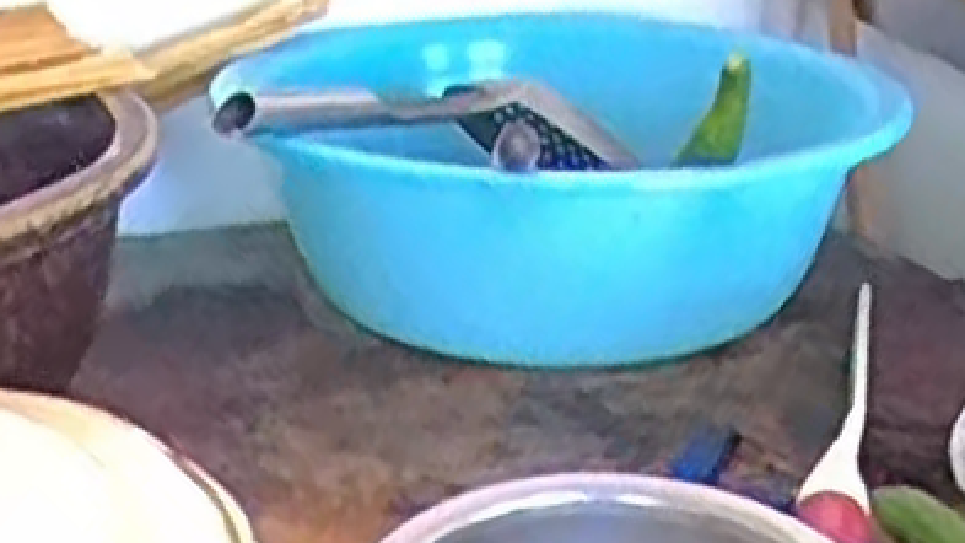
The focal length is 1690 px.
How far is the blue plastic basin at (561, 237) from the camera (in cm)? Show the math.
Edge pixels: (212, 110), (914, 110)
Actual size ≈ 42.6 cm
Size in pixels = 914 - 212 = 702 px
Depth = focal length × actual size / size in pixels = 1690 × 42.6 / 702 = 102.6 cm
